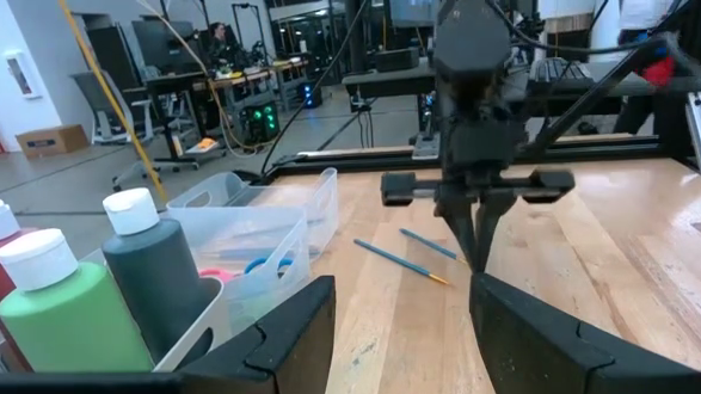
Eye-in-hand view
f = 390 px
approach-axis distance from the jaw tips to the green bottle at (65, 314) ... 3 inches.
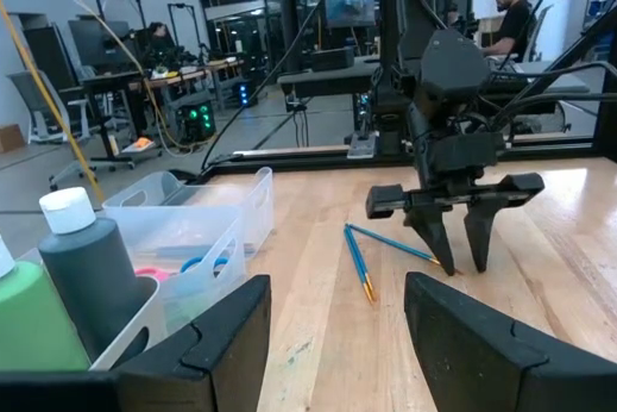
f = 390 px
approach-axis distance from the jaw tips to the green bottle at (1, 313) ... 3 inches.
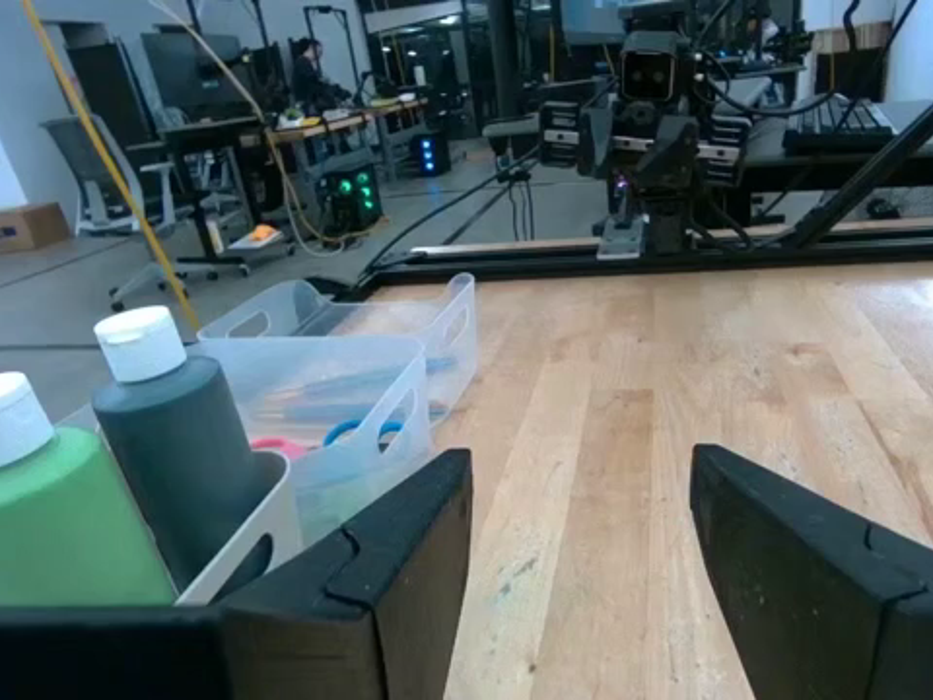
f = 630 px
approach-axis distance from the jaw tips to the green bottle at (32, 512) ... 3 inches.
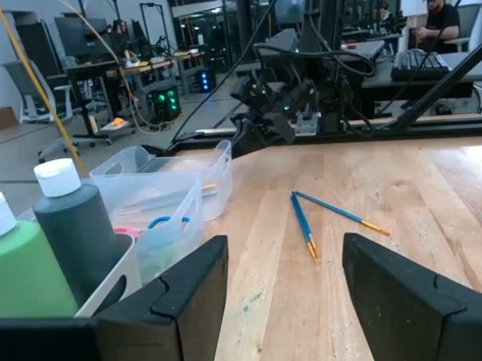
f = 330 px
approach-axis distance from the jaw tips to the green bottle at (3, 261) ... 3 inches.
